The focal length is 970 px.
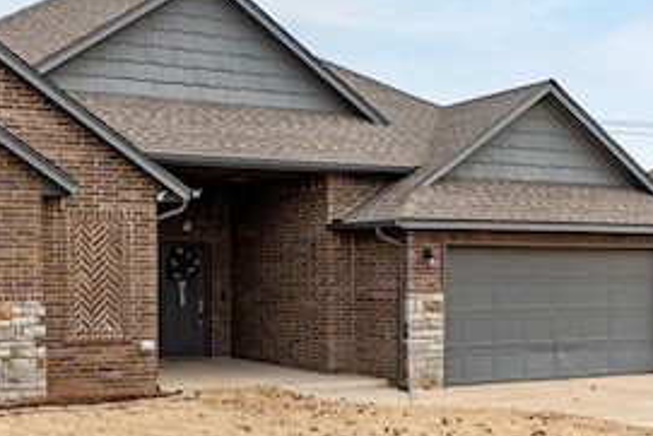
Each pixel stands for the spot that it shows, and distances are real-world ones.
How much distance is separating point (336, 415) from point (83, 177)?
14.6 ft

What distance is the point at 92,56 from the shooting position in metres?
15.5

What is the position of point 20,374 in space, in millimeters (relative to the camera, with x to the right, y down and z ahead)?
(-3618, 1848, 11057)

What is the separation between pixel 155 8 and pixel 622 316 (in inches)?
372

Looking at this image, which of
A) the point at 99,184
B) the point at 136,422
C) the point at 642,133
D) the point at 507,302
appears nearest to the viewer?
the point at 136,422

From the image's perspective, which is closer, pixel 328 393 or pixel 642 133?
pixel 328 393

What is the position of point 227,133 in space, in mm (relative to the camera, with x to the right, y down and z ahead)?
(-1577, -1325, 15300)

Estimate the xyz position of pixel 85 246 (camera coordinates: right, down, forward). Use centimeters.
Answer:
(-311, 37, 1221)

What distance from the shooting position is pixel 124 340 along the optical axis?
12.3 metres

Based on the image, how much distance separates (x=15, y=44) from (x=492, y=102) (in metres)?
8.41

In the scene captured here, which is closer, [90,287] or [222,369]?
[90,287]

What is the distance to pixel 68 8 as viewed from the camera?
18142 mm

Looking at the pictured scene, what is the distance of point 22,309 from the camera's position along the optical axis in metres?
11.1

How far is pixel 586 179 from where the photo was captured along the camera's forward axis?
17.8m

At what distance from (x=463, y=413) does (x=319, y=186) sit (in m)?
5.21

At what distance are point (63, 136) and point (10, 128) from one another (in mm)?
676

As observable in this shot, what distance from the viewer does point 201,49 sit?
16.5 metres

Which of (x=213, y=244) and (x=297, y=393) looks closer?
(x=297, y=393)

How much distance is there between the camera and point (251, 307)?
17.6 metres

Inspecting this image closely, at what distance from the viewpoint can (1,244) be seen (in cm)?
1105

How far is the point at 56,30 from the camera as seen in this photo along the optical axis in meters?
16.7

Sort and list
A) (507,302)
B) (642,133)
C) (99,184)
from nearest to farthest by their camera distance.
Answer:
(99,184)
(507,302)
(642,133)

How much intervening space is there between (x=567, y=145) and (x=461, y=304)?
161 inches
